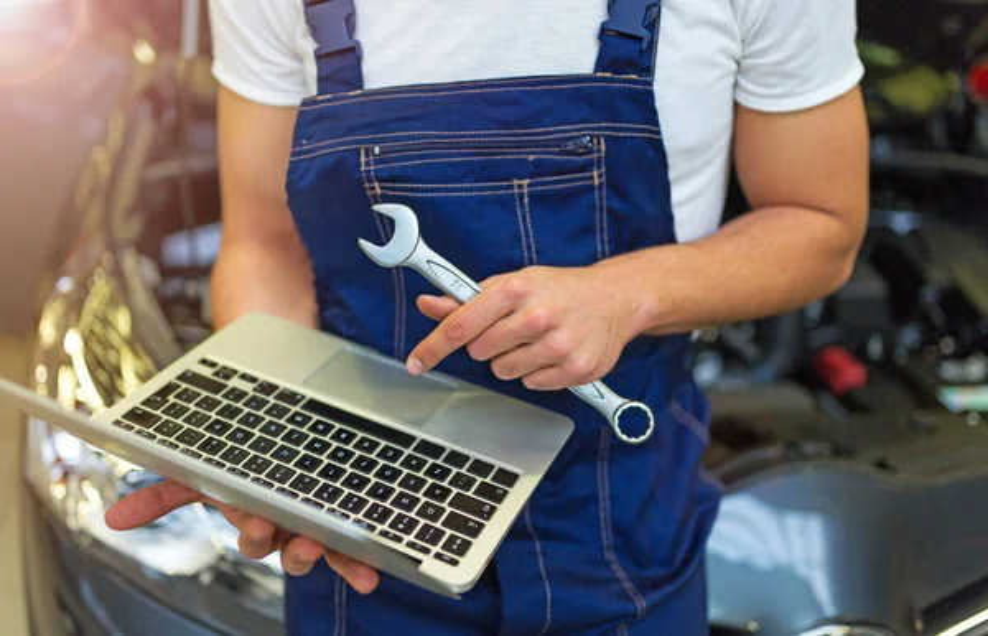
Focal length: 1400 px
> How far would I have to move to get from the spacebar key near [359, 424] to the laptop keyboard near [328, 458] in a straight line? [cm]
4.1
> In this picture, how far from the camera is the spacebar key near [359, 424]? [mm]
1037
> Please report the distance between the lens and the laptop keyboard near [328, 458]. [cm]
101.0
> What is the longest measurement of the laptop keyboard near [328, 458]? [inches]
10.3
